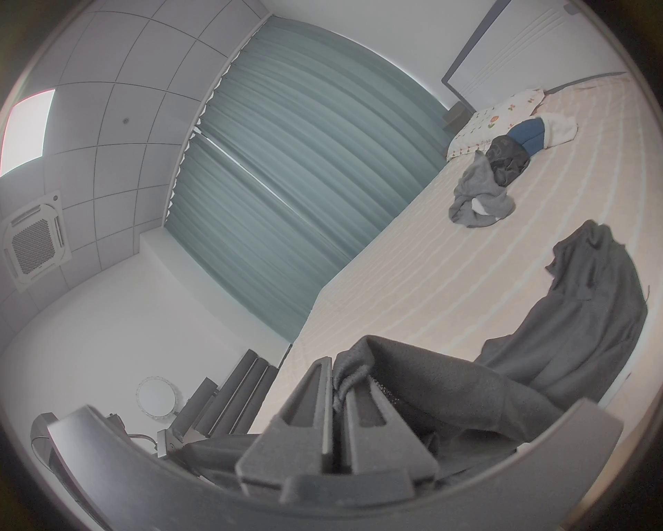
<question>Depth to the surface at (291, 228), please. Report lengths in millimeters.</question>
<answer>That's 1840 millimeters.</answer>
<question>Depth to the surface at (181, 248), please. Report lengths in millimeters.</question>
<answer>That's 2268 millimeters.</answer>
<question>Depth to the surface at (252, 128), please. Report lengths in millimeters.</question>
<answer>That's 1463 millimeters.</answer>
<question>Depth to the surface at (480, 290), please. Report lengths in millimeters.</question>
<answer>That's 283 millimeters.</answer>
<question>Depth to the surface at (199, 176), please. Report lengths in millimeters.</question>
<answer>That's 1782 millimeters.</answer>
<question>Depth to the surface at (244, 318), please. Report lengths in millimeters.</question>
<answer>That's 2386 millimeters.</answer>
